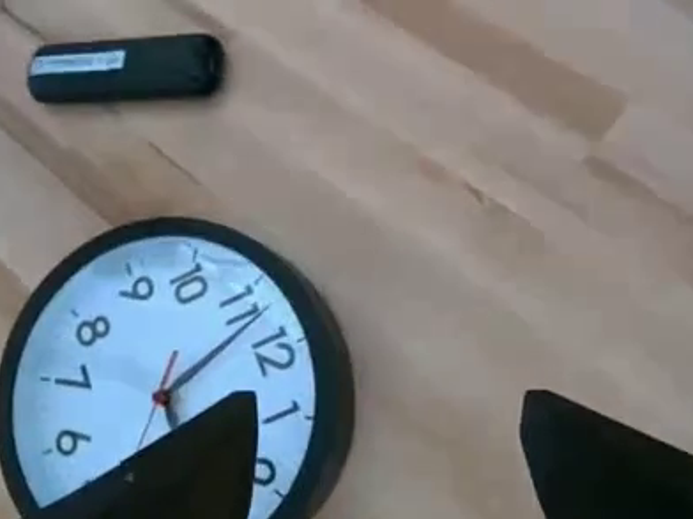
1. To drag a selection box from the center of the black remote to the center of the clock in top-origin pixel coordinates, would the y displacement be positive or negative? Format: JSON
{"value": "positive"}
2. Scanning this photo from bottom to top, which of the clock or the black remote do you reach last? Format: JSON
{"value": "the black remote"}
3. If the image were cropped to keep only x >= width / 2, would the clock be cut out? Format: JSON
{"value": "yes"}
4. Should a person facing the camera turn left to look at the clock? Format: JSON
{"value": "no"}
5. Would you be wrong to say the black remote is in neither the centre nor the right of the picture? Format: JSON
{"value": "no"}
